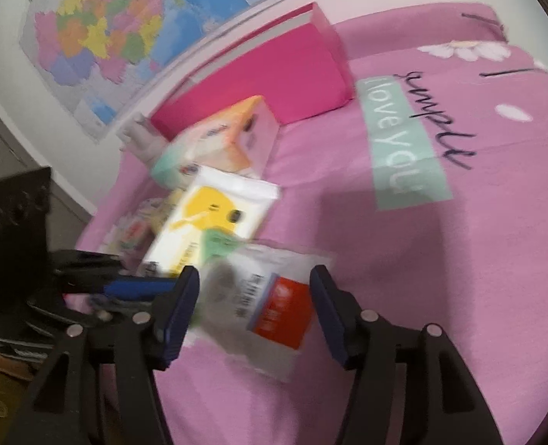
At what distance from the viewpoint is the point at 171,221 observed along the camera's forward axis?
184 millimetres

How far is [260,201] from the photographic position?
0.18 m

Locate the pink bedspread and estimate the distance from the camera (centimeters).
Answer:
(435, 259), 9.8 centimeters

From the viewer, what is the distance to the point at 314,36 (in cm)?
15.6

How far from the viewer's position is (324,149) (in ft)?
0.64

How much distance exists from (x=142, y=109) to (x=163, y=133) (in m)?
0.37

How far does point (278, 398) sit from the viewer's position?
0.10 meters

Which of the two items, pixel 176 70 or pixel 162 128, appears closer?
pixel 162 128

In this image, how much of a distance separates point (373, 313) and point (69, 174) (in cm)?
160.1

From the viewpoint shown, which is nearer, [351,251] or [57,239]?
[351,251]

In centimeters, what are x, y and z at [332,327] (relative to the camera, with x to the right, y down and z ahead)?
(2.3, 4.1, 8.3)

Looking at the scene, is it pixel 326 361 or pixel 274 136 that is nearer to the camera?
pixel 326 361

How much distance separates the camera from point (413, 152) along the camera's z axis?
14.0 cm

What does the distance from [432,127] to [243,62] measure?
0.587 feet

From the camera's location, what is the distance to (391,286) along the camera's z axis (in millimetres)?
104

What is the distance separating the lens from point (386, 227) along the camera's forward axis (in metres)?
0.12

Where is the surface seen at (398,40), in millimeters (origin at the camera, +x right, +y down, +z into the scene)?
(205, -279, 251)

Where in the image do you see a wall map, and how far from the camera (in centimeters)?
(138, 34), 34.0 centimeters

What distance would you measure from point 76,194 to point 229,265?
1634 mm
